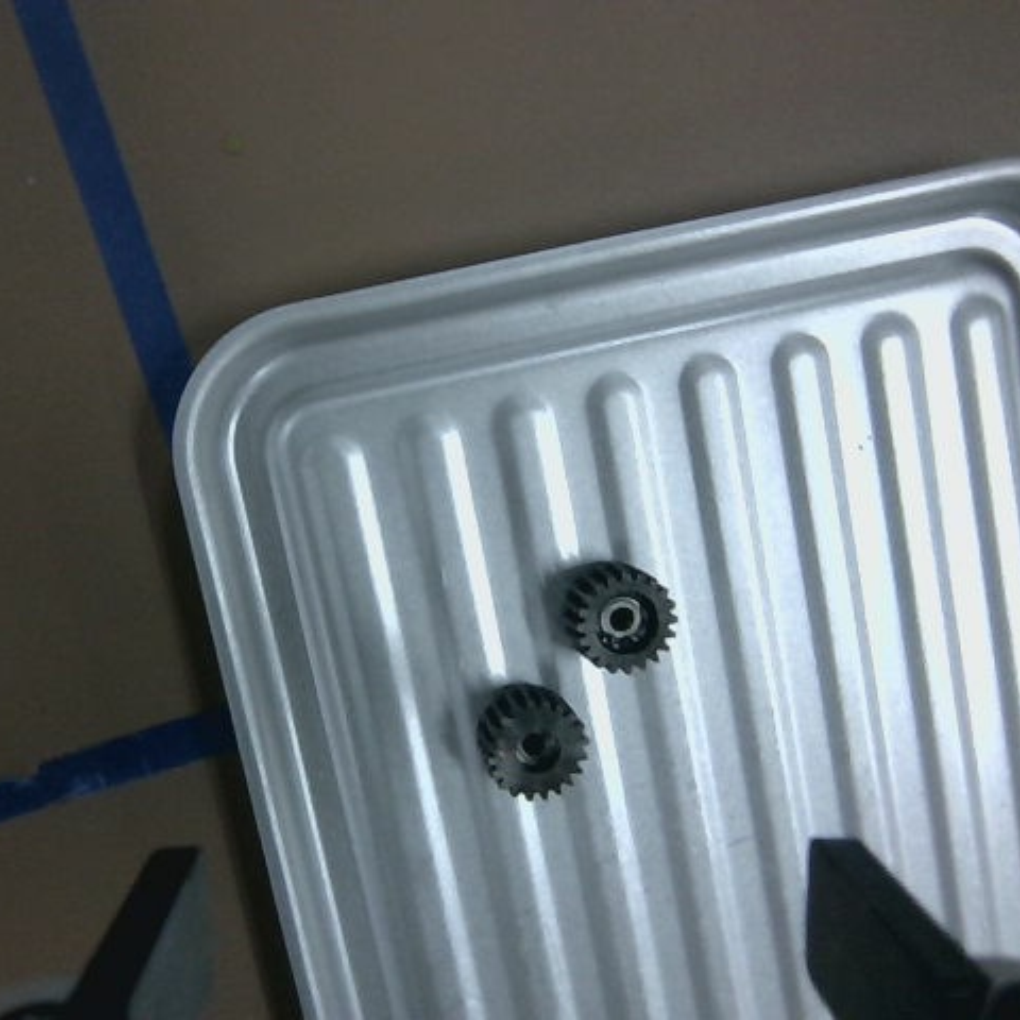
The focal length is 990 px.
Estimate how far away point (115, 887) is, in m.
0.210
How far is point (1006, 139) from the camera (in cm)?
21.1
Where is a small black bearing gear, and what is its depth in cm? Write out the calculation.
Location: (534, 742)
Edges: (491, 701), (570, 781)
Size in pixels = sqrt((570 - 491)^2 + (781 - 701)^2) = 112 px
Actual size ≈ 2.3 cm
Depth = focal length * actual size / size in pixels = 990 * 2.3 / 112 = 20.3 cm
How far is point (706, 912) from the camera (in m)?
0.220
